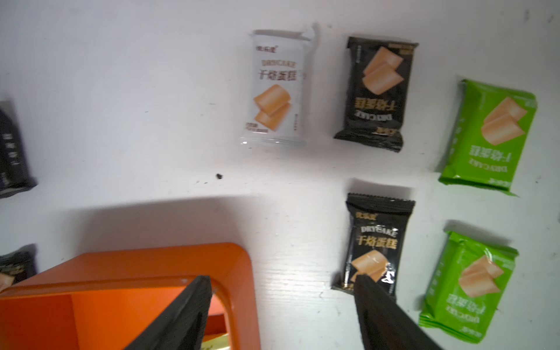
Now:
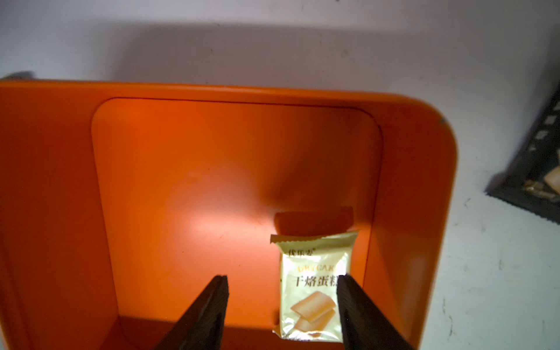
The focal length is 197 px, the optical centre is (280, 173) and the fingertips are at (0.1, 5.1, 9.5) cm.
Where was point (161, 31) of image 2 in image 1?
[106, 212]
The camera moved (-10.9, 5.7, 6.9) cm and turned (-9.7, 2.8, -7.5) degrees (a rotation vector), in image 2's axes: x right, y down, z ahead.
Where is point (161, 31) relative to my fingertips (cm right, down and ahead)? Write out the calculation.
Match in image 1: (106, 212)
Lens distortion: small, but non-square pixels can throw off triangulation
Depth by eye ~ 11.1 cm
Right of the camera ~ -6.8 cm
Down from the camera ~ -7.5 cm
From the fingertips = (right, down, depth) - fingertips = (-6.8, -7.5, 11.1) - (0.1, 5.1, 9.5) = (-6.9, -12.6, 1.6) cm
Would the fingertips close on that exact spot? no
